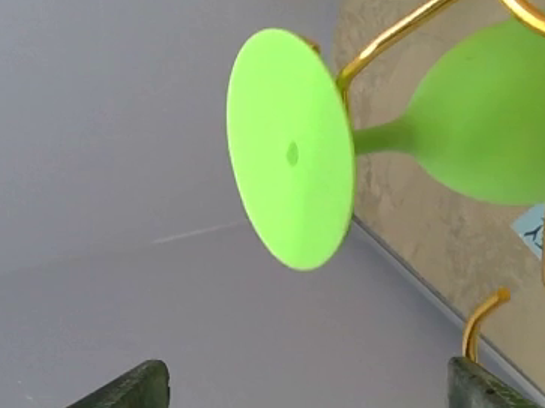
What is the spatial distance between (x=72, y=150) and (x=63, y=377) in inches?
8.54

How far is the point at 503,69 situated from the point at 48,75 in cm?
44.9

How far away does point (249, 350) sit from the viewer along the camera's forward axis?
22.72 inches

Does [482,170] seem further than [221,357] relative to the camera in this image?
No

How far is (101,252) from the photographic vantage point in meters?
0.675

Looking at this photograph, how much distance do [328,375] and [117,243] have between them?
0.285 meters

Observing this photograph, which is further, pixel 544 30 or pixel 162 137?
pixel 162 137

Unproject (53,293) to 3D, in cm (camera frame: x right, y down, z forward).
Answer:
(-22.3, 9.3, 61.7)

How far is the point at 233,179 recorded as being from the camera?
71.7cm

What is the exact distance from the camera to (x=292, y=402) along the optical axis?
0.527 m

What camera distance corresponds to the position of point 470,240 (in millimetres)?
537

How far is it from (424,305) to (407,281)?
0.118 feet

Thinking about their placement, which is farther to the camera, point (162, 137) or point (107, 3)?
point (162, 137)

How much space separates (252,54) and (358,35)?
457mm

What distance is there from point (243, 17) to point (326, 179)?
477mm

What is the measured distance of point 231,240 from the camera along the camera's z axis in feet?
2.375

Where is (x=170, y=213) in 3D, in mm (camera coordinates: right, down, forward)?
(-117, 13, 696)

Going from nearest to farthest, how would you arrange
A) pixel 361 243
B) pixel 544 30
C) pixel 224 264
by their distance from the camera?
pixel 544 30 → pixel 224 264 → pixel 361 243

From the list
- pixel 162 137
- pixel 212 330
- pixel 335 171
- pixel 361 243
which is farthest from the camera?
pixel 361 243

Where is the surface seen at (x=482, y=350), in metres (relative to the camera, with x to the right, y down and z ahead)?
(0.216, 0.149, 0.570)

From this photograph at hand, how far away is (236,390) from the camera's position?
0.533 metres

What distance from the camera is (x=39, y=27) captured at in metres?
0.530

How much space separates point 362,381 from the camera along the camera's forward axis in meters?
0.554
